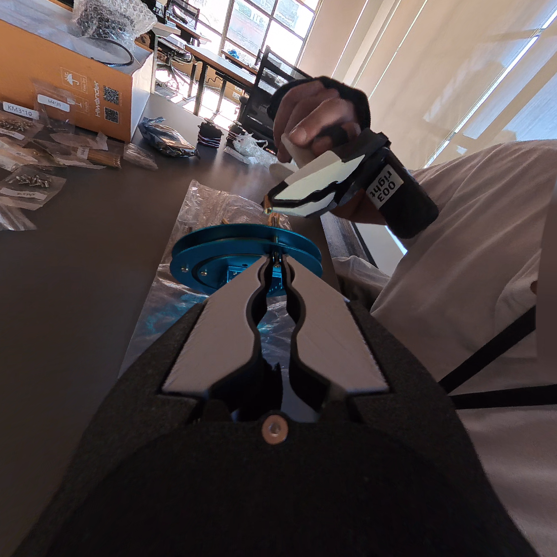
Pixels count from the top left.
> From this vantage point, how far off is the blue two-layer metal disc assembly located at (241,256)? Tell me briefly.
Maybe 15.5 cm.
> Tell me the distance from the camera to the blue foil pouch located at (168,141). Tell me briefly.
Depth: 38.5 cm.
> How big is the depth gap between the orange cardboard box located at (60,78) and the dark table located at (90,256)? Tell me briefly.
Something like 8.6 cm.
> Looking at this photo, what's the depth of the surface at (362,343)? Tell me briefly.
Close to 7.7 cm.
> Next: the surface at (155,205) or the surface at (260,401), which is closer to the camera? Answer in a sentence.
The surface at (260,401) is closer.
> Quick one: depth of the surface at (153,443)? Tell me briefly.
Approximately 4.9 cm.
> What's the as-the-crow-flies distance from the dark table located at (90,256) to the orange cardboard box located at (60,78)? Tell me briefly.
roughly 26.7 cm
